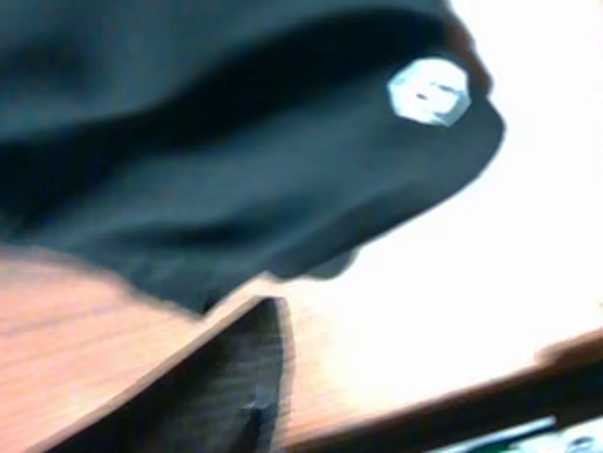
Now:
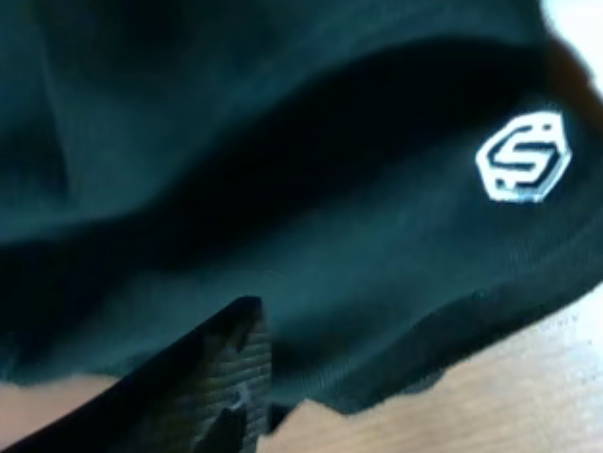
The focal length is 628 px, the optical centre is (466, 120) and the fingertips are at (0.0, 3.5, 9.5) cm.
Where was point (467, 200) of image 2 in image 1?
[387, 116]
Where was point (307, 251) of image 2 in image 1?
[273, 145]
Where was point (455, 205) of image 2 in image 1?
[380, 119]
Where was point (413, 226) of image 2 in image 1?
[351, 132]
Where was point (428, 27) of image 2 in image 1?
out of view
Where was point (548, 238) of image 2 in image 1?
[443, 151]
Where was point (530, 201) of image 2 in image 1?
[440, 125]
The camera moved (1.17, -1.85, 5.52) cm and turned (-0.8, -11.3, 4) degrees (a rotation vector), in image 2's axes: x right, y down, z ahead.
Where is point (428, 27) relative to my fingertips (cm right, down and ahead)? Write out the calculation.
Match in image 1: out of view, so can't triangulate
Depth ≈ 12.2 cm
Right of the camera = (x − centre x) × depth ÷ focal length = (428 − 466) × 12.2 ÷ 628 = -0.7 cm
Down from the camera = (y − centre y) × depth ÷ focal length = (27 − 120) × 12.2 ÷ 628 = -1.8 cm
Offset = (right, down, depth) − fingertips = (-0.7, -1.8, 12.2) − (0.0, 3.5, 9.5) = (-0.7, -5.3, 2.7) cm
Is that point where the fingertips would close? no
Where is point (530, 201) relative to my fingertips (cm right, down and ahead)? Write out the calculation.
Match in image 1: (440, 125)
Lens distortion: small
Corrected for the turn = (440, 125) rotated by (0.8, 11.3, -4) degrees = (565, 114)
Parallax in y = 114 − 201 = -87 px
Pixels from centre = 114 − 120 = -6 px
Depth = (focal length × move down − pixels from centre × move ahead) ÷ parallax = (628 × (-1.85) − (-6) × 5.52) ÷ (-87) = (-1161.8 − (-33.12)) ÷ (-87) = -1128.68 ÷ (-87) = 13.0 cm
Right of the camera = (x − centre x) × depth ÷ focal length = (530 − 466) × 13.0 ÷ 628 = 1.3 cm
Down from the camera = (y − centre y) × depth ÷ focal length = (201 − 120) × 13.0 ÷ 628 = 1.7 cm
Offset = (right, down, depth) − fingertips = (1.3, 1.7, 13.0) − (0.0, 3.5, 9.5) = (1.3, -1.8, 3.5) cm
Is that point where the fingertips would close? no
